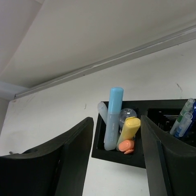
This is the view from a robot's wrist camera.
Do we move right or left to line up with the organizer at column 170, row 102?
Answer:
Right.
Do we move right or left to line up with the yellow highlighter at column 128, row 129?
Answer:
Right.
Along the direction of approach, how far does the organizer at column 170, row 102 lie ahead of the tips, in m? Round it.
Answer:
0.07 m.
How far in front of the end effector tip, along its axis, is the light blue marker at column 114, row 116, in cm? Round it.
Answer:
7 cm.
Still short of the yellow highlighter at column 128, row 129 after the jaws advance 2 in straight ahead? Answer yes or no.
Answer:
No.
